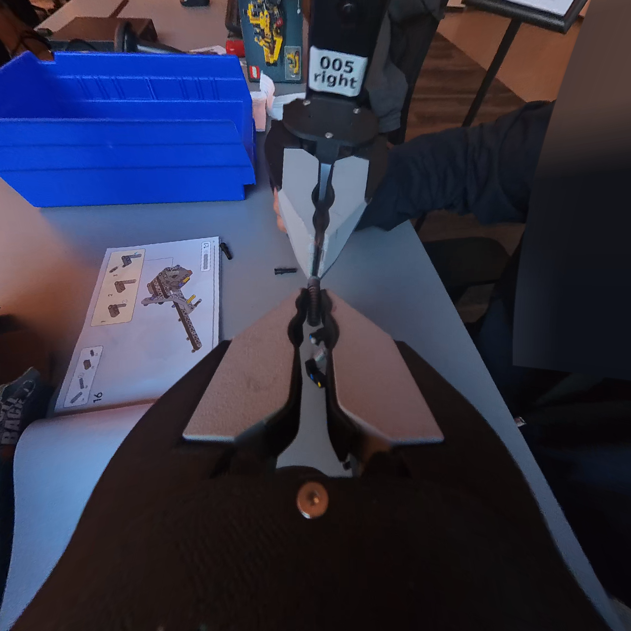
what is distance between the spot at pixel (259, 411) and the open instruction booklet at (153, 317)
I need it in cm.
Answer:
24.4 cm
how far apart the grey table at (368, 273) and the blue bin at (126, 136)
I need it in cm.
Answer:
29.8 cm
Checking: how far is the spot at pixel (206, 17) from the spot at pixel (165, 75), in cm?
Answer:
73.8 cm
Where along the depth axis is the blue bin at (126, 136), counting from the camera, in cm?
Answer:
27.8 cm
Which is the far one, the spot at pixel (389, 87) or the spot at pixel (165, 75)?
Answer:
the spot at pixel (389, 87)
Depth estimate for the grey table at (368, 273), please. I need it in cm.
Answer:
31.2 cm
How far would I have to move to get from the spot at pixel (146, 428) to the spot at pixel (496, 79) in a straight line, in cm?
Answer:
433.4 cm
Tell me: the spot at pixel (175, 608) or the spot at pixel (496, 79), which is nearer the camera?
Answer:
the spot at pixel (175, 608)
